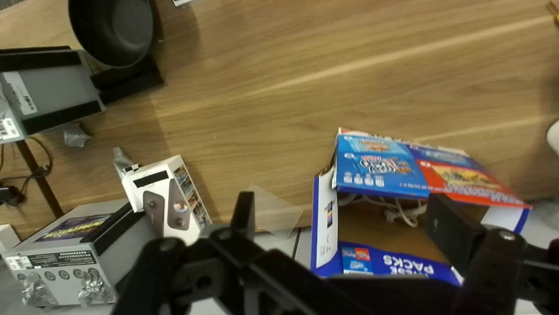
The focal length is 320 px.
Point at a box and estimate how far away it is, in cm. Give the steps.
Position in the image: (160, 188)
Opposite edges: (147, 213), (197, 190)
Span in pixels = √((197 − 147)² + (213 − 190)²) = 55 px
True span ≈ 12.3 cm
Depth = focal length × true span / span in pixels = 320 × 12.3 / 55 = 71.6 cm
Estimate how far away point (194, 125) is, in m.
0.693
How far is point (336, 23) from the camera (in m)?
0.565
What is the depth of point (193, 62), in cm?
64.2
